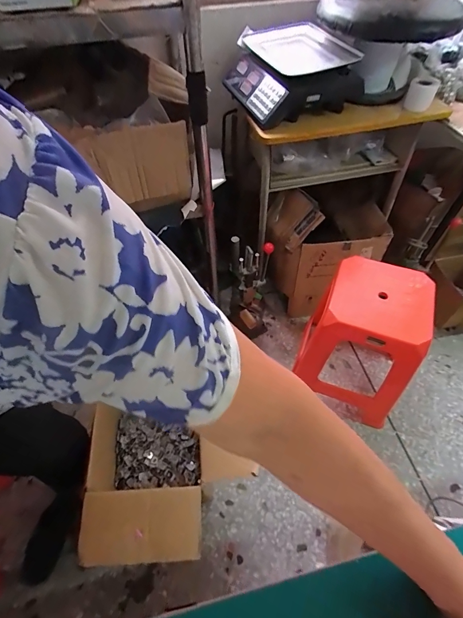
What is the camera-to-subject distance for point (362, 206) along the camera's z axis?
4.167ft

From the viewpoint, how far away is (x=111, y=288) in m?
0.157

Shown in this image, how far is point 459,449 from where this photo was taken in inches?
43.68

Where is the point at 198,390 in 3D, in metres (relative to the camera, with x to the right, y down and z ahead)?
(-0.021, 0.051, 0.202)

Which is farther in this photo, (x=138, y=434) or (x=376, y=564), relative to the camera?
(x=138, y=434)

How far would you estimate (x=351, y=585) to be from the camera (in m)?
0.339

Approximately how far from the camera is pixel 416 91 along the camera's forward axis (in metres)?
0.990

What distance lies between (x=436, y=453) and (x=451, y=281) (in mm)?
712

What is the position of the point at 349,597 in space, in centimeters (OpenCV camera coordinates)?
(12.2, 29.8, 33.5)

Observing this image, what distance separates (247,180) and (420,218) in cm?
70.2

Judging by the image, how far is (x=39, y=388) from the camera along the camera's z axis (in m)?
0.207

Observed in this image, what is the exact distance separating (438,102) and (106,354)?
130.4cm

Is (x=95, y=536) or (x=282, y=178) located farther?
(x=282, y=178)

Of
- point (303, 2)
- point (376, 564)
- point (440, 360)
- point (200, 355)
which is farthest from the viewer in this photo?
point (440, 360)

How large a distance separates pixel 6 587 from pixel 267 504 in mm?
795

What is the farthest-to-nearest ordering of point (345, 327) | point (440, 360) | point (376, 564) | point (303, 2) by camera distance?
point (440, 360) → point (303, 2) → point (345, 327) → point (376, 564)

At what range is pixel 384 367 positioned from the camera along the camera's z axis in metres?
1.329

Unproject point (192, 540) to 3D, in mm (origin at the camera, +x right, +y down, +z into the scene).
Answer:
(-83, 492, 687)

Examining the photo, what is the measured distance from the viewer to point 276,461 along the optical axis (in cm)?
26.7

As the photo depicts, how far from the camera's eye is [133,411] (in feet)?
0.760

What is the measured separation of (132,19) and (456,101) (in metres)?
1.030

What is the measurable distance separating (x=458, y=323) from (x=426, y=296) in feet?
1.912

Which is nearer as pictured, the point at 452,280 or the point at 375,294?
the point at 375,294
